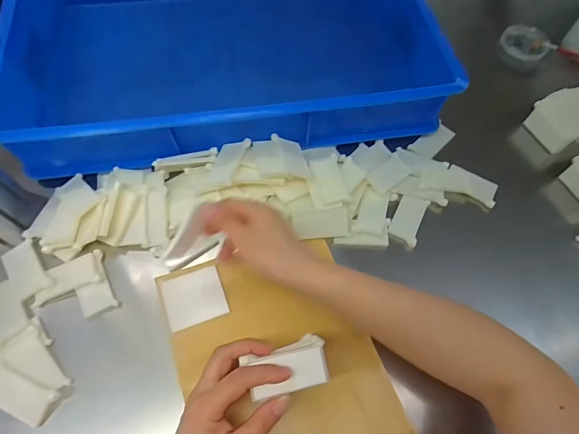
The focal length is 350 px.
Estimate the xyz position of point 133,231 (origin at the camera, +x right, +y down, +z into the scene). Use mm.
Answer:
(-190, 20, 431)

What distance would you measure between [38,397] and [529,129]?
74.2 centimetres

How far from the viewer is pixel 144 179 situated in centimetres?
46.0

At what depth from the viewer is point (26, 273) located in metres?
0.406

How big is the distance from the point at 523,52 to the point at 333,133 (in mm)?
445

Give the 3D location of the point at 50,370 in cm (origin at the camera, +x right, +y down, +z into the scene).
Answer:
(-24.7, 16.1, 35.2)

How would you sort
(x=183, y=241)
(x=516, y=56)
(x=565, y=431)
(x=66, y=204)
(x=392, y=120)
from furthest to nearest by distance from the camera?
(x=516, y=56), (x=392, y=120), (x=66, y=204), (x=183, y=241), (x=565, y=431)

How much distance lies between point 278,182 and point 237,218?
123 mm

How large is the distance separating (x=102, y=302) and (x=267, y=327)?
0.190 m

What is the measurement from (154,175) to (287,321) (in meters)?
0.258

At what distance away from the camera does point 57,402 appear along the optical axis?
1.118 feet

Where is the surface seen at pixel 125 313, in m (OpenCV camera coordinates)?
(-0.234, 0.141, 0.492)

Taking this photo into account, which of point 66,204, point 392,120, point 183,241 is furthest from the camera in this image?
point 392,120

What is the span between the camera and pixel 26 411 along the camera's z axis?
330 mm

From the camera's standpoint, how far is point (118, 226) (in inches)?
16.76

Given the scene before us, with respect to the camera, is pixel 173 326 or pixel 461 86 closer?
pixel 173 326

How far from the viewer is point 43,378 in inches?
13.58

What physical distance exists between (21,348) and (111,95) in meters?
0.381

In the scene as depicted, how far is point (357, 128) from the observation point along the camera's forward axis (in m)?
0.512

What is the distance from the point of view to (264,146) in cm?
47.5

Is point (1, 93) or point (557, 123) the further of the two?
point (557, 123)

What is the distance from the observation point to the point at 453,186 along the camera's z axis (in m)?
0.482

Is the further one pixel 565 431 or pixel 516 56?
pixel 516 56
